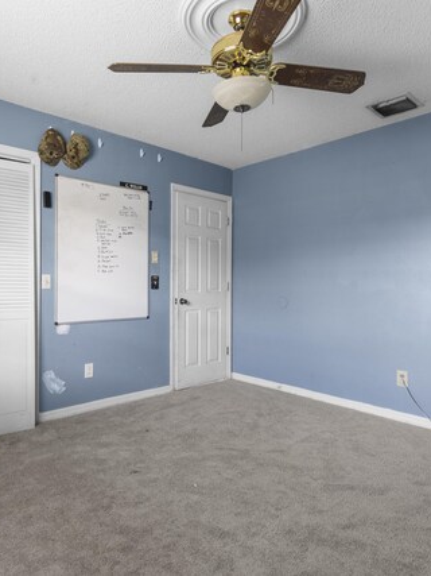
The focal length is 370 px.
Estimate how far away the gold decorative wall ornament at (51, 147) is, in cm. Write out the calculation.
Edges: (51, 127), (51, 166)
Actual size: about 31.8 cm
Size in pixels = 166 - 127 = 39 px
Distance = focal length * actual size / size in pixels = 370 * 31.8 / 39 = 301.7 cm
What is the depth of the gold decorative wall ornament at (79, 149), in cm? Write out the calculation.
Edges: (77, 132), (77, 169)
Actual size: about 31.2 cm
Size in pixels = 169 - 132 = 37 px
Distance = focal length * actual size / size in pixels = 370 * 31.2 / 37 = 312.0 cm
